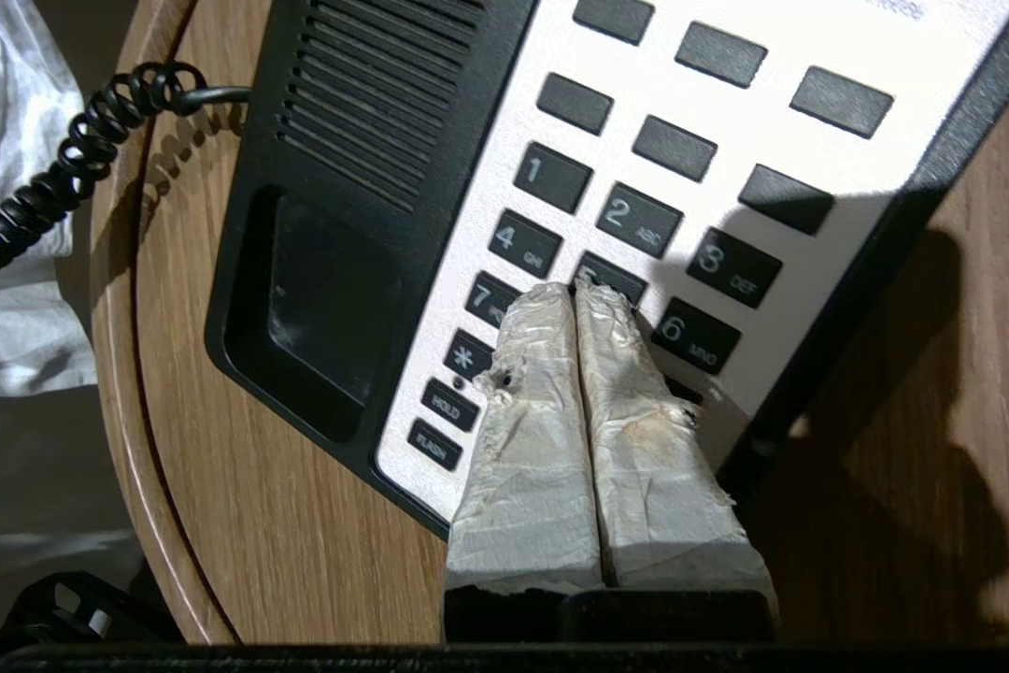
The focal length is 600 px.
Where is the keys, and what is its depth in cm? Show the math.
Pixel: (640, 219)
Edges: (605, 204), (671, 236)
Apparent size = sqrt((671 - 605)^2 + (236 - 204)^2) = 73 px
True size ≈ 1.4 cm
Distance from the camera = focal length * true size / apparent size = 600 * 1.4 / 73 = 11.5 cm
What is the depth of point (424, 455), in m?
0.147
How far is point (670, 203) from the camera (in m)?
0.109
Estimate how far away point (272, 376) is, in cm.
16.5
